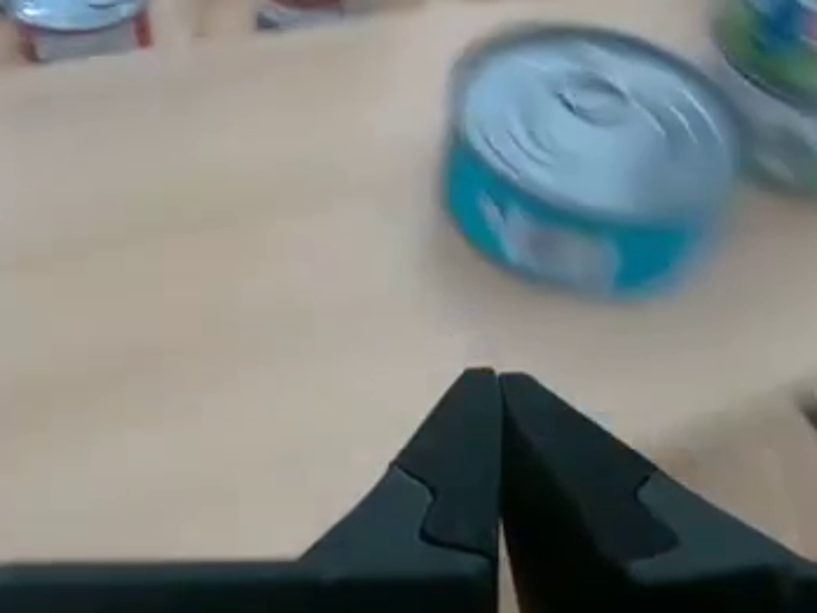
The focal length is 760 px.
If you measured straight from the silver can at pixel (80, 15) to the blue tuna can at pixel (591, 153) with a ruler, what would you get?
40.3 cm.
Does the blue tuna can at pixel (591, 153) surpass 5 cm in width?
Yes.
Which one is farther, camera-wise: the silver can at pixel (80, 15) or the blue tuna can at pixel (591, 153)?
The silver can.
